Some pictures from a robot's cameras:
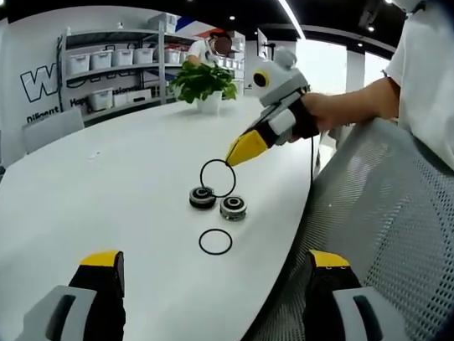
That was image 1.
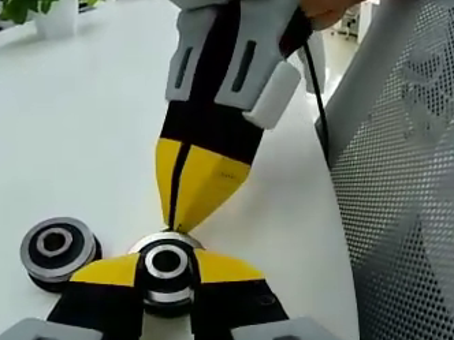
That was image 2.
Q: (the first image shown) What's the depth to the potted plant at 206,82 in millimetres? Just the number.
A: 829
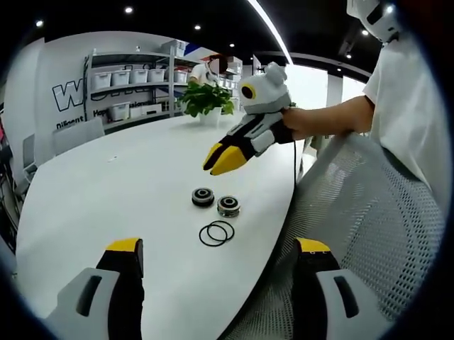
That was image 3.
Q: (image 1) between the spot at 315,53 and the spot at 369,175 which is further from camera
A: spot at 315,53
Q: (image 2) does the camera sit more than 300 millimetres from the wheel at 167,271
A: No.
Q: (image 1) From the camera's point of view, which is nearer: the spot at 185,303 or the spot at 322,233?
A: spot at 185,303
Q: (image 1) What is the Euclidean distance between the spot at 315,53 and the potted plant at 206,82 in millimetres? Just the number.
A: 5516
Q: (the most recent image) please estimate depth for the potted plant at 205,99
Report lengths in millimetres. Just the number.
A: 835
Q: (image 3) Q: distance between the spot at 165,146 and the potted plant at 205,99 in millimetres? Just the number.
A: 441
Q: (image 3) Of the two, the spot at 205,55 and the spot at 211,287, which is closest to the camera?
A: spot at 211,287
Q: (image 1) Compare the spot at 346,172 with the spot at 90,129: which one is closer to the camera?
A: spot at 346,172
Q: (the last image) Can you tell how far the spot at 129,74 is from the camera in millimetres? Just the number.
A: 1581
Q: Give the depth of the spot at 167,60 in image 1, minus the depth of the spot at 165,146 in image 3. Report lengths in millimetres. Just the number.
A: 1760
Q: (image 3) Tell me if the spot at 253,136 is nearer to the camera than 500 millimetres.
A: Yes.
